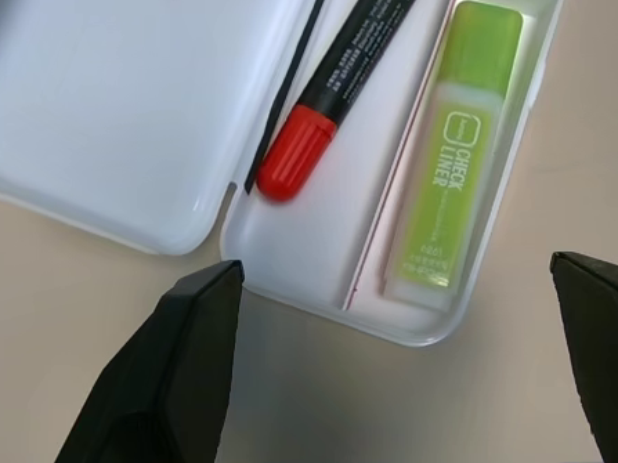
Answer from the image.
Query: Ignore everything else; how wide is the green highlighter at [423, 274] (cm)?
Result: 2.5 cm
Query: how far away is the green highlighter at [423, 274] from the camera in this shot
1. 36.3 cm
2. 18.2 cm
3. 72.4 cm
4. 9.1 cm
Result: 2. 18.2 cm
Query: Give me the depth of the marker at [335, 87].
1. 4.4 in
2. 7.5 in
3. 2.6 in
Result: 2. 7.5 in
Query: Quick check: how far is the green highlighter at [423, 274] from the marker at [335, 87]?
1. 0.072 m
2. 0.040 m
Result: 1. 0.072 m
